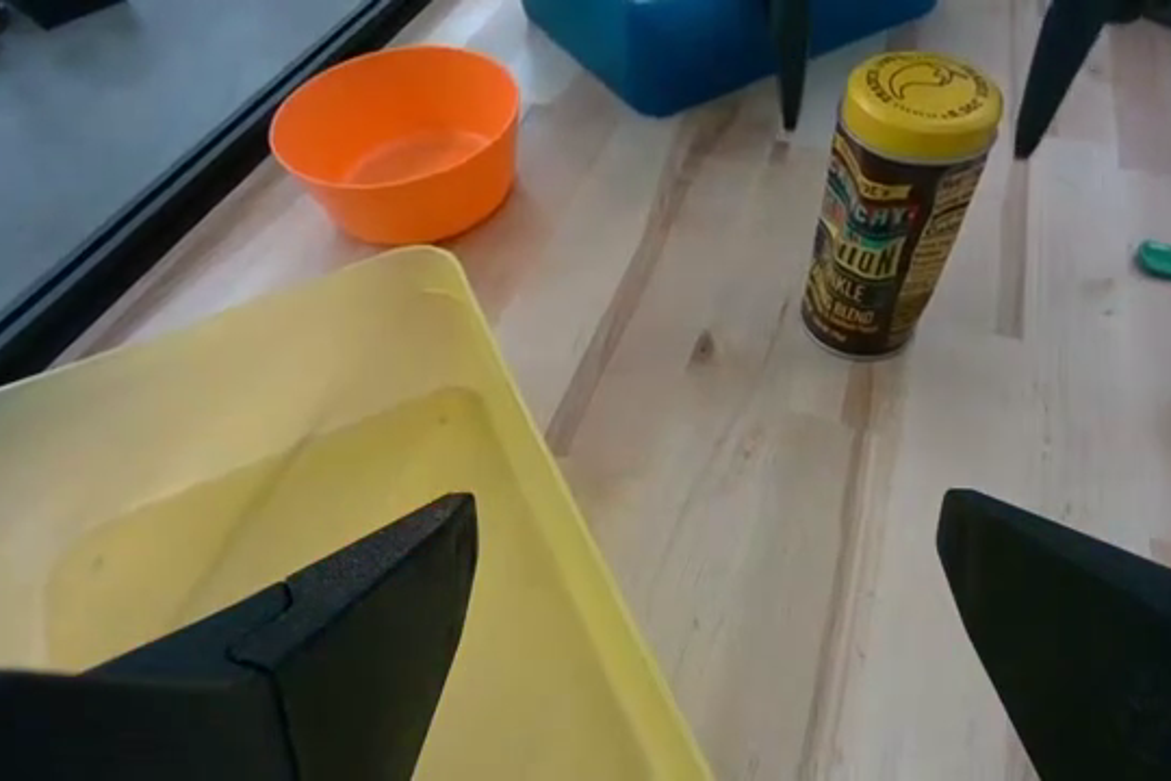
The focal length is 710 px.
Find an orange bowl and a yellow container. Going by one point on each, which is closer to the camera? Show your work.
Orange bowl: pixel (391, 133), depth ≈ 38.5 cm
Yellow container: pixel (174, 467), depth ≈ 26.2 cm
Depths: 26.2 < 38.5
Closer: yellow container
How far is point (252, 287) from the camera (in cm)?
33.4
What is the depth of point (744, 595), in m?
0.23
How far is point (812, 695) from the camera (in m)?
0.22
